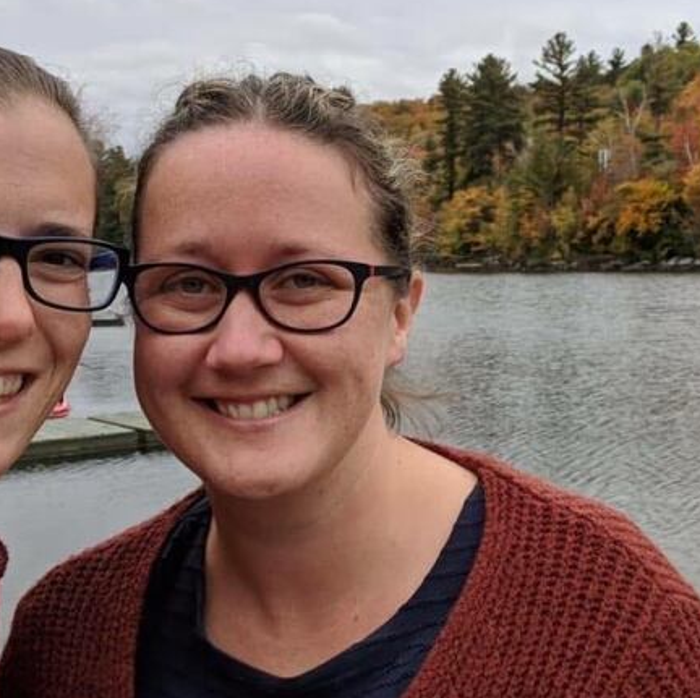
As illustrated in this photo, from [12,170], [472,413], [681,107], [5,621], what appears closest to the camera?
[12,170]

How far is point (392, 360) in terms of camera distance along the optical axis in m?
1.80

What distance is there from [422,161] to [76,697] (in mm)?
1056

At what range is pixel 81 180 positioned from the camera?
4.98 ft

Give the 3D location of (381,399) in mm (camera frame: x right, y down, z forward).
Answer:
(57, 93, 2048)

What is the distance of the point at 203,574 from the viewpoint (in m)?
1.78

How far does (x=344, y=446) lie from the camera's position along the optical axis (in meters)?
1.58

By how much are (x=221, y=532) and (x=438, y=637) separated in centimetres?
39

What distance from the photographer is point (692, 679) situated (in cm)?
138

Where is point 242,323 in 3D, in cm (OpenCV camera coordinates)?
(-15, -4, 152)

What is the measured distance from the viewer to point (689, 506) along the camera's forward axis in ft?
35.1

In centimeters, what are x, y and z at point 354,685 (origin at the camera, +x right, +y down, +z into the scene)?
(0, 46, 151)

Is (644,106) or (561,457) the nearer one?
(561,457)

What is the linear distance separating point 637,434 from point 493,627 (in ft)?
43.2

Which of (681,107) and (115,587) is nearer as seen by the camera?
(115,587)

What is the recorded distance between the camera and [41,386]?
4.81 ft

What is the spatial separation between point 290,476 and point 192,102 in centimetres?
59

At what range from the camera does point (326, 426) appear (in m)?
1.56

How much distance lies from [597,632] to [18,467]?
10357 mm

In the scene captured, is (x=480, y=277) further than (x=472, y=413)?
Yes

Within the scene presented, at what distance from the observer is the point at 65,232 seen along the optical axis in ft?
4.78

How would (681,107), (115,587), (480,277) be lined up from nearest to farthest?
(115,587)
(480,277)
(681,107)

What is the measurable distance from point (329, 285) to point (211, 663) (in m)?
0.58
